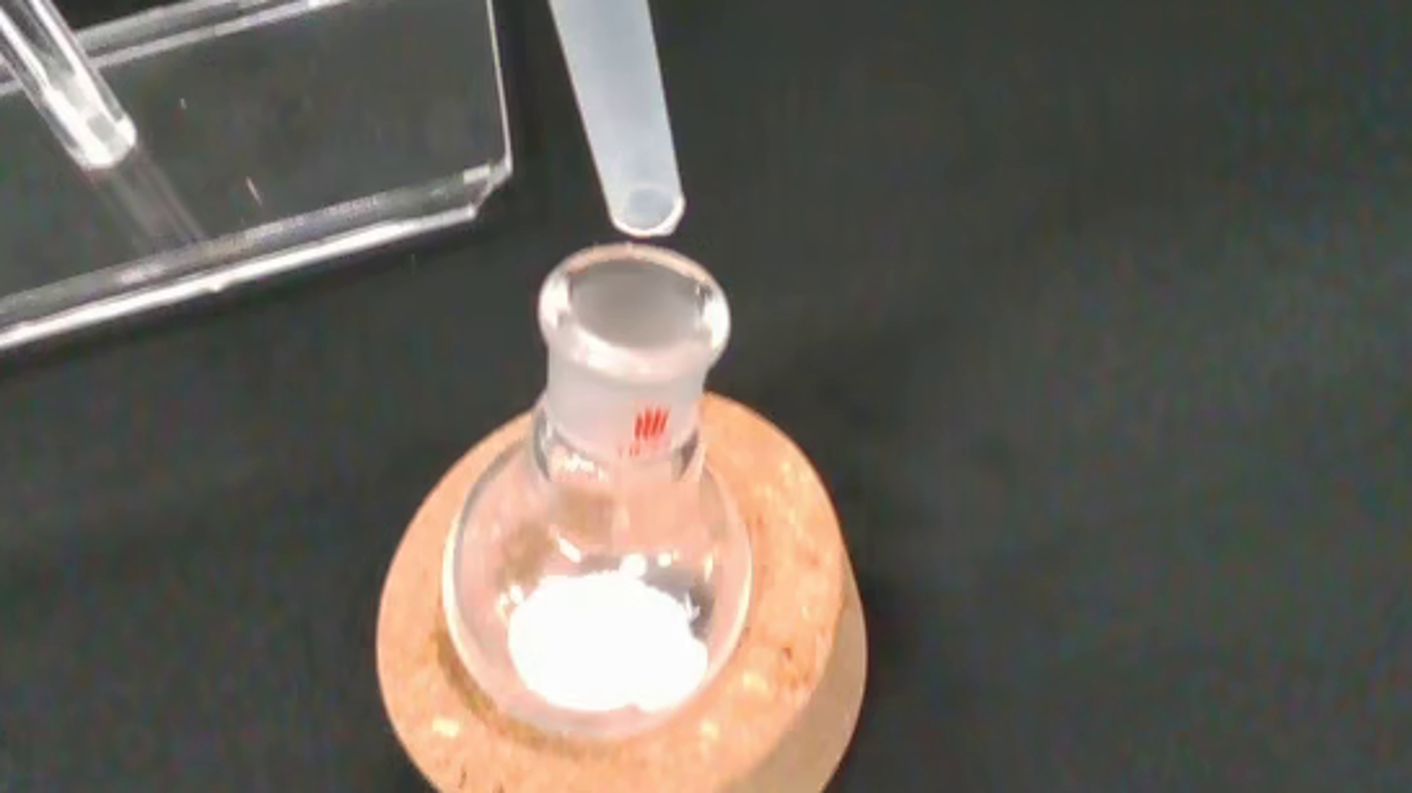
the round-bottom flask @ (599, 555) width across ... 4.0 centimetres
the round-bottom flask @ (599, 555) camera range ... 23.8 centimetres
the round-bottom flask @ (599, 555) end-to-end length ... 7.6 centimetres
